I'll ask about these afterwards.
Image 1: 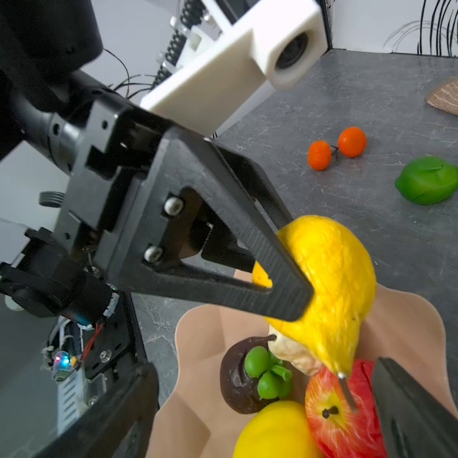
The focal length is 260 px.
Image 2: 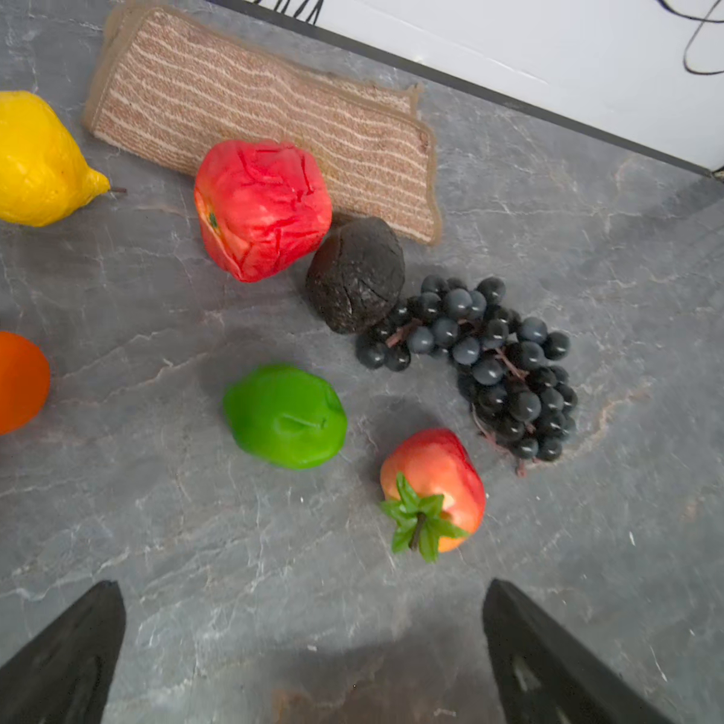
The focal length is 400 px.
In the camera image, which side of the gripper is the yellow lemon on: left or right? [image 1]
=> right
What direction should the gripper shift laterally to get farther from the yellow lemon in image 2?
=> right
